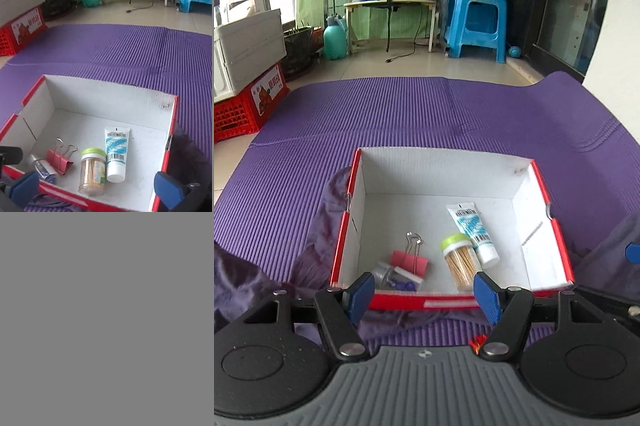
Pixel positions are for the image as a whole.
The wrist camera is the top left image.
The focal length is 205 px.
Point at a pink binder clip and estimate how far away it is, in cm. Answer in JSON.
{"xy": [59, 161], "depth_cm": 37.6}
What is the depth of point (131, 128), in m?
0.429
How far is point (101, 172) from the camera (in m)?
0.340
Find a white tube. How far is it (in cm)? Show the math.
Pixel: (115, 155)
Edge pixels: (106, 154), (127, 155)
Apparent size = √((127 − 106)² + (155 − 154)²) = 21 px
Physical size ≈ 3.9 cm
Depth = focal length × physical size / apparent size = 205 × 3.9 / 21 = 38.1 cm
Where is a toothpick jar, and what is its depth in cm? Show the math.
Pixel: (92, 170)
Edge pixels: (80, 171), (106, 173)
Apparent size = √((106 − 80)² + (173 − 171)²) = 26 px
Physical size ≈ 4.3 cm
Depth = focal length × physical size / apparent size = 205 × 4.3 / 26 = 33.9 cm
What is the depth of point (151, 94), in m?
0.352
